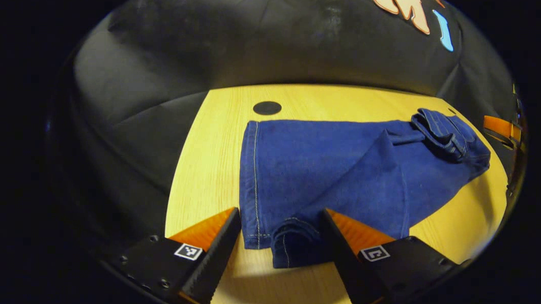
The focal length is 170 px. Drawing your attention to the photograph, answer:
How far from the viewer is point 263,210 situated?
0.444ft

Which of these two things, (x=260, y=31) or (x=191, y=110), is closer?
(x=260, y=31)

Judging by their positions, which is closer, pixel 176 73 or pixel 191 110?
pixel 176 73

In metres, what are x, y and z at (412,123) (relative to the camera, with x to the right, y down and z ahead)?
(0.292, -0.064, 0.237)

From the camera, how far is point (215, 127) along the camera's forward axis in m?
0.257

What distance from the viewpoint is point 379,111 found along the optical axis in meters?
0.295

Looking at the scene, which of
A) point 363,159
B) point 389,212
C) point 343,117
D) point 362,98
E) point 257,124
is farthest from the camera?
point 362,98

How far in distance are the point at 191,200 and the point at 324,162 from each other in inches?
5.99

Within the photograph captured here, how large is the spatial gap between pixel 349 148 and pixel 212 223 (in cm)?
17.2

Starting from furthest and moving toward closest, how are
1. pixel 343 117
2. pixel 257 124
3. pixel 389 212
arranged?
pixel 343 117 > pixel 257 124 > pixel 389 212

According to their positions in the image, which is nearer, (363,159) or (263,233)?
(263,233)

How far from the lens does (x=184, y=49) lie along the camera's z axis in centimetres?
25.3

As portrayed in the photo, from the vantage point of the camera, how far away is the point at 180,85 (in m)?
0.322

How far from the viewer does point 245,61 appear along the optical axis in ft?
1.054

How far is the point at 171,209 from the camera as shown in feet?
0.479

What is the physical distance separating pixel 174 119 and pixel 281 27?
36.2 cm

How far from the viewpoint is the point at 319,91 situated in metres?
0.354

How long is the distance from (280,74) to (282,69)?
0.017 metres

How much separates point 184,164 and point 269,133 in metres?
0.124

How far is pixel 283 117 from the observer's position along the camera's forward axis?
0.274 m

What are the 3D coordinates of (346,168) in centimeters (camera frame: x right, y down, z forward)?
(8.1, 2.1, 16.2)

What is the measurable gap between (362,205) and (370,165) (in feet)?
0.195

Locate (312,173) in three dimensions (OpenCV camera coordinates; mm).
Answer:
(42, 25, 159)
